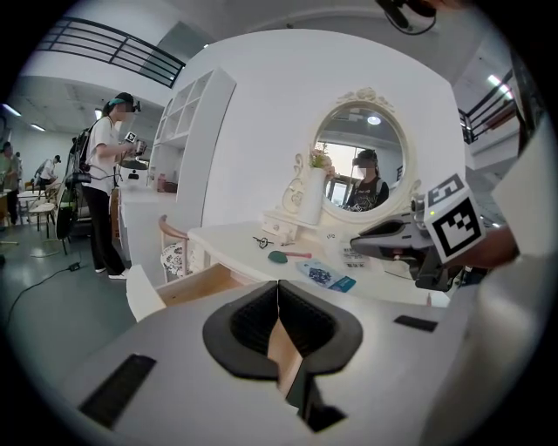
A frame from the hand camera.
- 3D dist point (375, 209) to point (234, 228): 25 in
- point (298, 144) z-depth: 26 in
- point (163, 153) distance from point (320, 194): 63 in
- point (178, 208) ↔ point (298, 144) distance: 36 in
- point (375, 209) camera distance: 20 in
